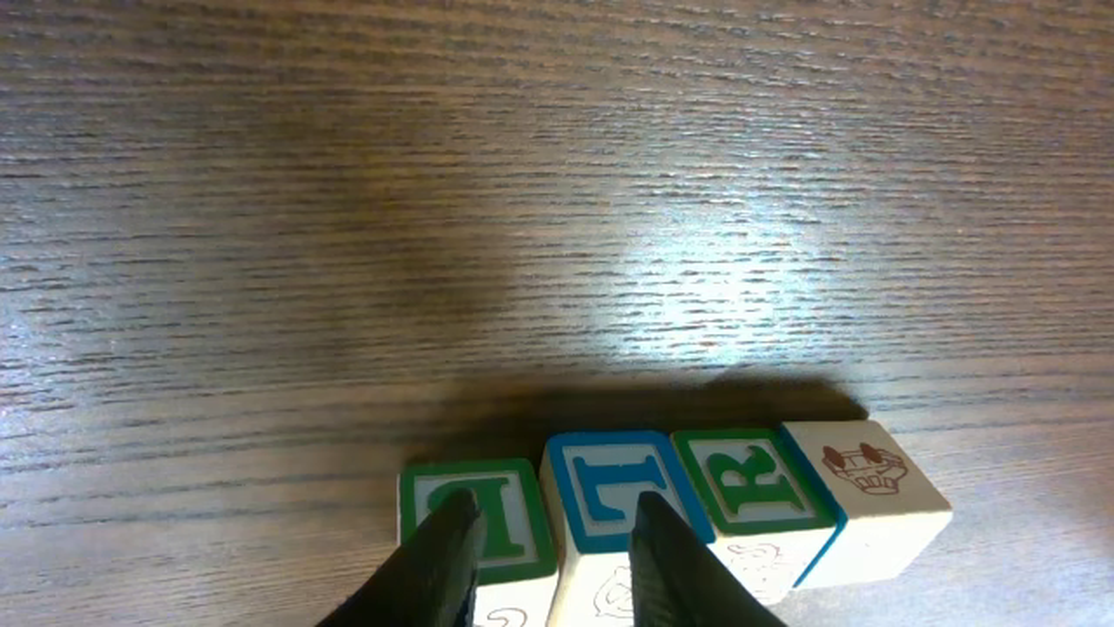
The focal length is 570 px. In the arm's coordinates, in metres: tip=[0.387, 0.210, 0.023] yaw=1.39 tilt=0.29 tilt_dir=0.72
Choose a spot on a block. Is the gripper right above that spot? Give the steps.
Block: pixel (771, 516)
Where the gripper would land: (520, 399)
Gap right in the image ~ 0.047 m
Gap up in the image ~ -0.019 m
Image right, in the arm's axes = (cos(yaw), sin(yaw)) = (cos(1.39), sin(1.39)) = (0.180, 0.984)
Image up, in the arm's axes = (-sin(yaw), cos(yaw)) = (-0.984, 0.180)
Move = gap right * image right + gap up * image up = 0.047 * (0.180, 0.984) + (-0.019) * (-0.984, 0.180) = (0.027, 0.043) m
Target = tip + move = (0.387, 0.210) + (0.027, 0.043) = (0.414, 0.253) m
Length of the move = sqrt(0.027**2 + 0.043**2) = 0.051 m
Lined up (within 0.02 m)? 0.051 >= 0.02, so no
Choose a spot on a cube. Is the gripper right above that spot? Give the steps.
Cube: pixel (883, 497)
Where the gripper would land: (520, 399)
Gap right in the image ~ 0.076 m
Gap up in the image ~ -0.022 m
Image right, in the arm's axes = (cos(yaw), sin(yaw)) = (cos(1.39), sin(1.39)) = (0.180, 0.984)
Image up, in the arm's axes = (-sin(yaw), cos(yaw)) = (-0.984, 0.180)
Move = gap right * image right + gap up * image up = 0.076 * (0.180, 0.984) + (-0.022) * (-0.984, 0.180) = (0.035, 0.071) m
Target = tip + move = (0.387, 0.210) + (0.035, 0.071) = (0.422, 0.281) m
Length of the move = sqrt(0.035**2 + 0.071**2) = 0.079 m
Lined up (within 0.02 m)? 0.079 >= 0.02, so no
